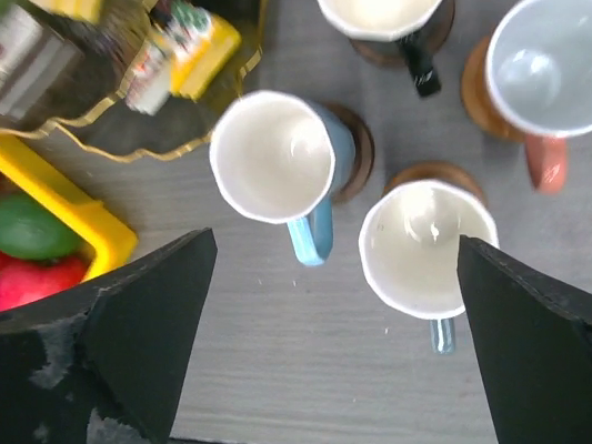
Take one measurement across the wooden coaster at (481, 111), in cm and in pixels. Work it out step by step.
Real size ≈ 7.1 cm
Opposite edges: (470, 53), (500, 138)
Apparent size = √((500 − 470)² + (138 − 53)²) = 90 px
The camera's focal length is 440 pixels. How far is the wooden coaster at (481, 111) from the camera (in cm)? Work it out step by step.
Distance from the camera = focal length × real size ÷ apparent size = 440 × 7.1 ÷ 90 = 34.7 cm
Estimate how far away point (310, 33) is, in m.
0.37
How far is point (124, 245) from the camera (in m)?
0.41
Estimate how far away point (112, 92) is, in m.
0.27
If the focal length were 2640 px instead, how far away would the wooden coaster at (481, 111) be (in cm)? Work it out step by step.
Distance from the camera = focal length × real size ÷ apparent size = 2640 × 7.1 ÷ 90 = 208.3 cm
